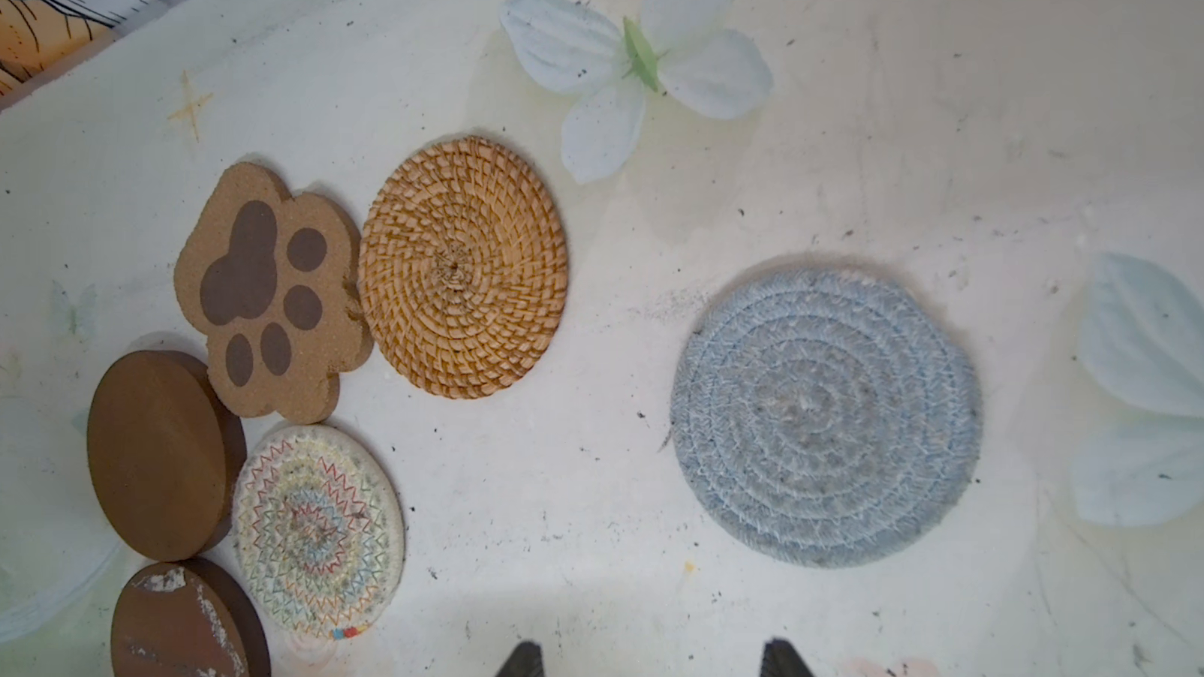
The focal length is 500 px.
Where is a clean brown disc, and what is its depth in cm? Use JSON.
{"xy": [163, 434], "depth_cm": 27.5}
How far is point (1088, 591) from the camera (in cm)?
17.1
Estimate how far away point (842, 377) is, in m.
0.18
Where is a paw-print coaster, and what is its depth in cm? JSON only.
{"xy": [268, 256], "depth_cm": 25.3}
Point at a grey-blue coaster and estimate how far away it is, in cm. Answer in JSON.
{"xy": [828, 394], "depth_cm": 18.5}
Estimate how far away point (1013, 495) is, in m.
0.17
